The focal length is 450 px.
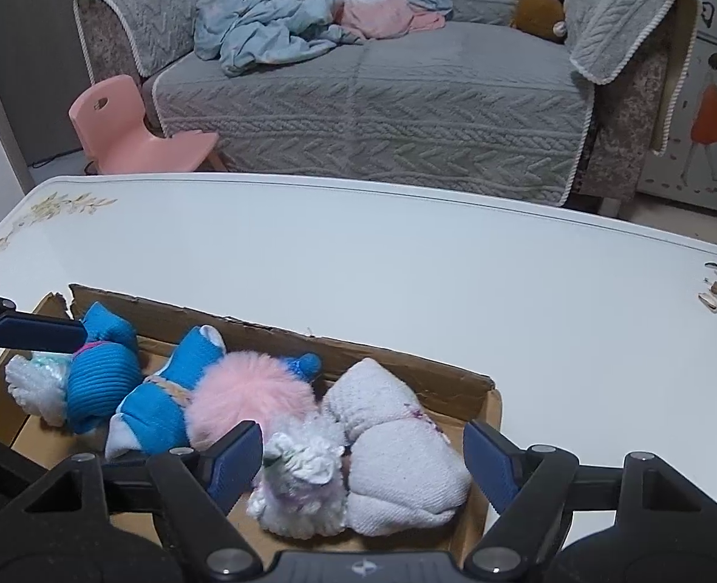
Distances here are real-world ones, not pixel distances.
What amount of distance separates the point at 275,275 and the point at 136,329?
0.118m

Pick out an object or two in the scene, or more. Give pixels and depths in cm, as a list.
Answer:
- grey sofa [366, 111]: 103.9 cm
- blue blanket [293, 14]: 103.9 cm
- small pink chair [135, 129]: 111.6 cm
- flat cardboard box [427, 378]: 23.4 cm
- pale folded sock [402, 457]: 18.1 cm

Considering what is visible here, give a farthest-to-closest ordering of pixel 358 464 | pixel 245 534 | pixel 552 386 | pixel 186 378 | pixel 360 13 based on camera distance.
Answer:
pixel 360 13 → pixel 552 386 → pixel 186 378 → pixel 245 534 → pixel 358 464

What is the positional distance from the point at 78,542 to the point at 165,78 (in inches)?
53.12

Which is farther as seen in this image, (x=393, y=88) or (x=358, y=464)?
(x=393, y=88)

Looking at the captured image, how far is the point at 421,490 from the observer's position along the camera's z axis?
0.171 metres

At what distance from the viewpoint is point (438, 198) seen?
0.419 metres

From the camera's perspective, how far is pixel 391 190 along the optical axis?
432mm

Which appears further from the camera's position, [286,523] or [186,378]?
[186,378]

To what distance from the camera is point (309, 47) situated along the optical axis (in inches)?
41.66

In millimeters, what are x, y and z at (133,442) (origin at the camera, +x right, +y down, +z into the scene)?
(-115, 75, 200)

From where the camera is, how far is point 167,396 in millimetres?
223

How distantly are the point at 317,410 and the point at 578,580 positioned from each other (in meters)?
0.177

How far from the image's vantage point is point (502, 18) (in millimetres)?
1233

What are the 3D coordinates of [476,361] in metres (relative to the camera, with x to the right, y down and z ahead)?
(0.077, 0.045, 0.286)

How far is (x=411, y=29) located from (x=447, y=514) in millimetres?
1336

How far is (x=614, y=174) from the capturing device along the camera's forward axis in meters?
1.021

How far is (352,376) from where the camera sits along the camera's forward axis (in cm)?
22.5
